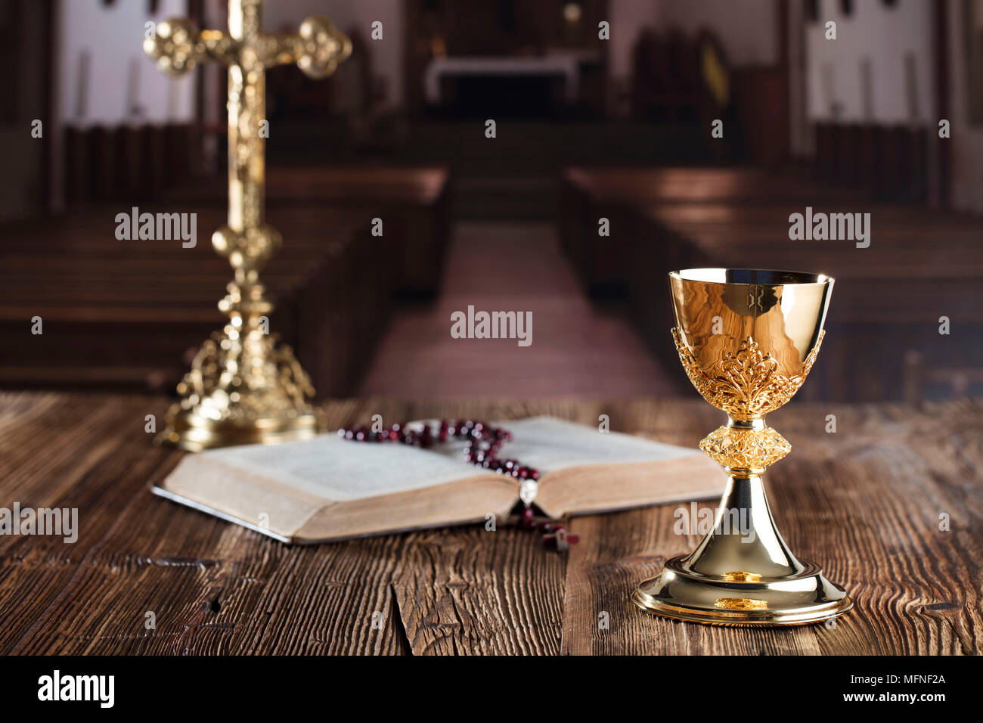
Q1. Based on this photo, what's the distance between the open book near (432, 480) and the rosary near (478, 457)?
A1. 0.2 ft

Q2. Assess if the chalice cup is at a larger distance from the camera than the open book.
[A] Yes [B] No
A2. B

Q3. Given 9.6 ft, is the rosary nearer the camera than that?
[A] No [B] Yes
A3. B

Q4. closest to cam between pixel (60, 567) and pixel (280, 400)?
[A] pixel (60, 567) [B] pixel (280, 400)
A4. A

